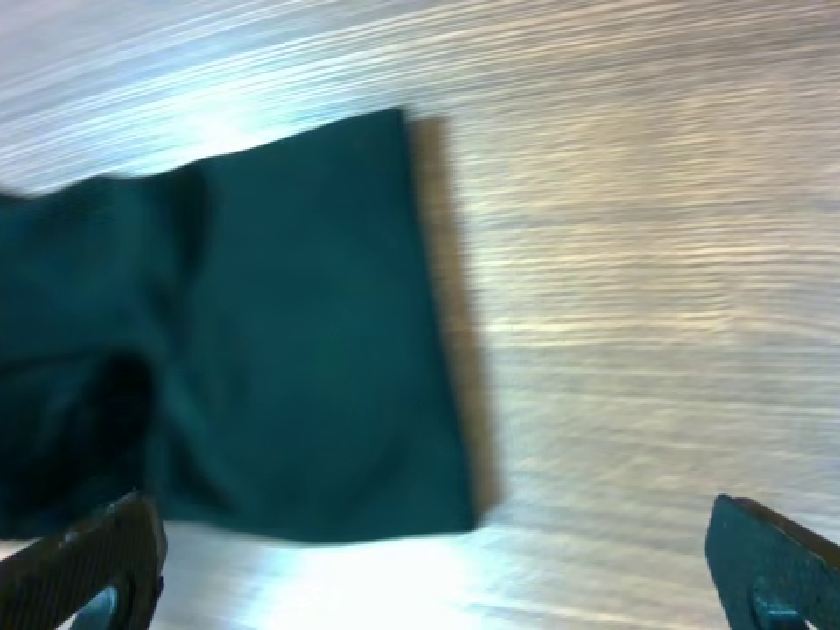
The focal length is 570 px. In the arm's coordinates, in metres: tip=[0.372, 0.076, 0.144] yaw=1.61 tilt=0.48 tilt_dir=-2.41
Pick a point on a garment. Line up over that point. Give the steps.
Garment: at (167, 326)
Going straight down, the gripper lands at: (564, 374)
Offset right in the image ≈ -0.212 m
Offset up in the image ≈ 0.013 m
Image right, in the arm's axes = (cos(yaw), sin(yaw)) = (cos(1.61), sin(1.61)) = (-0.039, 0.999)
Image up, in the arm's axes = (-sin(yaw), cos(yaw)) = (-0.999, -0.039)
Move = offset right × image right + offset up × image up = -0.212 × (-0.039, 0.999) + 0.013 × (-0.999, -0.039) = (-0.005, -0.212) m
New position = tip + move = (0.372, 0.076) + (-0.005, -0.212) = (0.367, -0.136) m
Length of the move = √((-0.005)² + (-0.212)²) = 0.212 m
Lined up already (within 0.02 m)? 0.212 ≥ 0.02, so no
